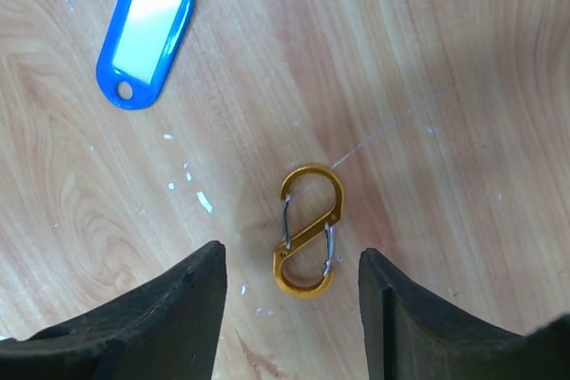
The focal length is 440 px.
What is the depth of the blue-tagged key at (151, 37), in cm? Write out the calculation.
Physical size ≈ 2.3 cm
Edge pixels: (110, 23), (178, 46)
Size in the image = √((178 - 110)² + (46 - 23)²) = 72 px
Depth = focal length × physical size / size in the image = 440 × 2.3 / 72 = 14.1 cm
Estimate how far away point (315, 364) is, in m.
0.182
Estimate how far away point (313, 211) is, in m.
0.159
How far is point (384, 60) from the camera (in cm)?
14.0
